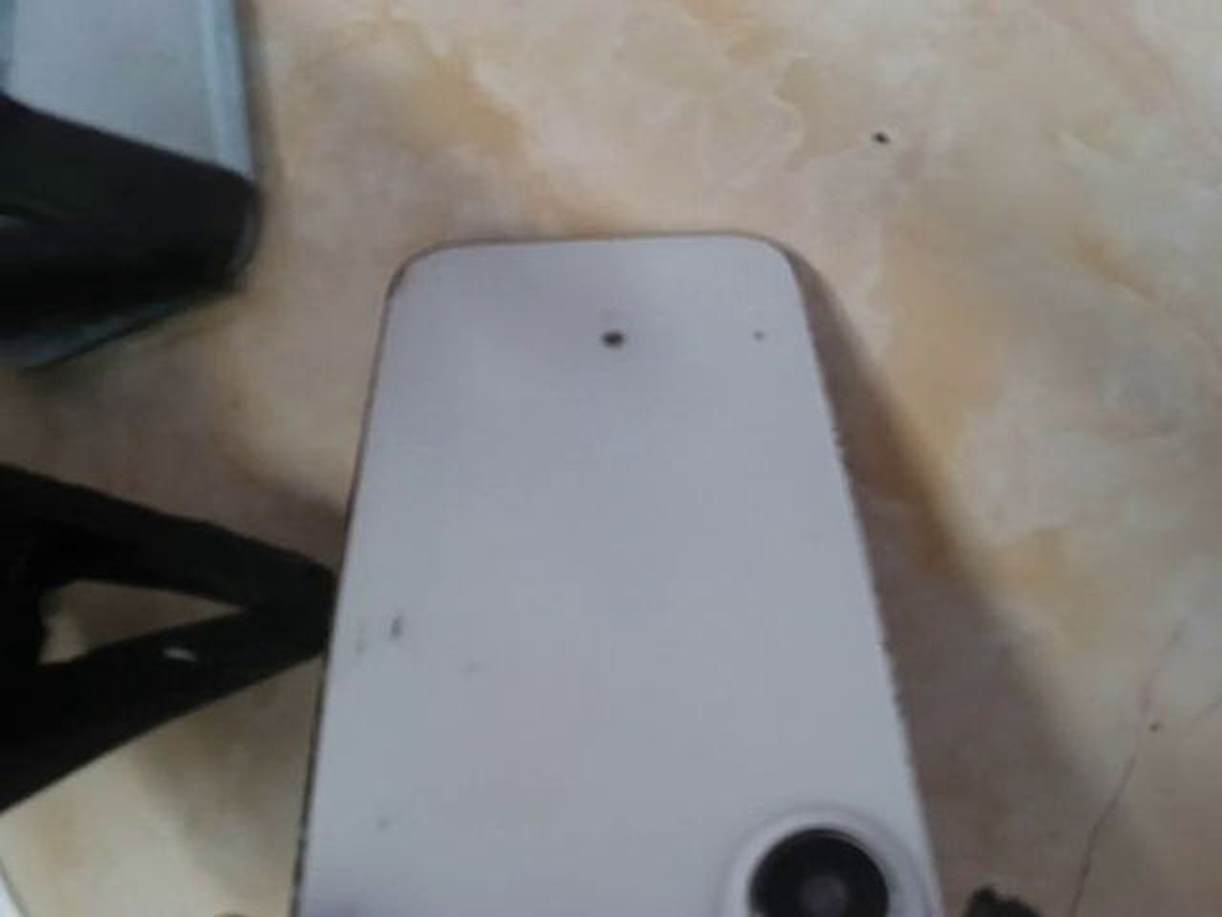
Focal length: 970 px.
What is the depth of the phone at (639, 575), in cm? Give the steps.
True size ~ 6.9 cm
Edge pixels: (340, 575), (869, 575)
Size in the image = 869 - 340 = 529 px
Depth = focal length * true size / size in the image = 970 * 6.9 / 529 = 12.7 cm
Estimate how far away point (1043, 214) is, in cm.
16.6
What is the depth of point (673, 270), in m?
0.164
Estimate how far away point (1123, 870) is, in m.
0.142
